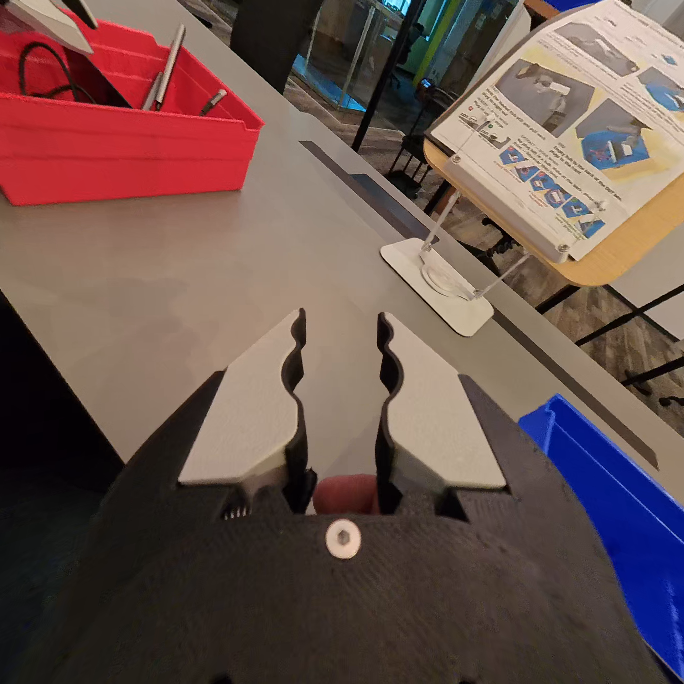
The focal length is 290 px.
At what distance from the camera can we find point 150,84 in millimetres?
430

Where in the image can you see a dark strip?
(388, 207)

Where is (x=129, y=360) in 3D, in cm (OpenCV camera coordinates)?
(-18.3, 1.6, 24.8)

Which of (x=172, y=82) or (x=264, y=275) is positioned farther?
(x=172, y=82)

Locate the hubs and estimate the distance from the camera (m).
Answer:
(166, 70), 0.407 m

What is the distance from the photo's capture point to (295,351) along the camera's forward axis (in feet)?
0.34

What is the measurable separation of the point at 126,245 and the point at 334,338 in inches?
9.88

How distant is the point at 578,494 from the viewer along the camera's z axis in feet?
1.08

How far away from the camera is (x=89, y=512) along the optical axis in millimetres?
227

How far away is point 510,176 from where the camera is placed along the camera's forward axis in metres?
0.41

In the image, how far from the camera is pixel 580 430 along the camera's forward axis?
0.30 m

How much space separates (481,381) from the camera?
434 mm

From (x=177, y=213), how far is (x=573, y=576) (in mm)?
458

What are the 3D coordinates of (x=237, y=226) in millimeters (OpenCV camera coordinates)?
(-147, -163, 405)

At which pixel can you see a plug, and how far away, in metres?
(216, 98), 0.384 metres

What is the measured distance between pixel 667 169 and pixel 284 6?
125.3 cm

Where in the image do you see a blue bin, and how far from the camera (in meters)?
(610, 499), 0.312 meters

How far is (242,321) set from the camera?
31.9 centimetres

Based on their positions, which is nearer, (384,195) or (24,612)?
(24,612)

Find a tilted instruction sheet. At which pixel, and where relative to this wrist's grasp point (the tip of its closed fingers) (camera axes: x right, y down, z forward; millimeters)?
(555, 129), offset (300, -284, 252)

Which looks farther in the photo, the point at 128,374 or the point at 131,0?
the point at 131,0

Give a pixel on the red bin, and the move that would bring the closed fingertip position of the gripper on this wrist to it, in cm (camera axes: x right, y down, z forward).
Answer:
(122,155), offset (-23.5, -18.4, 15.4)
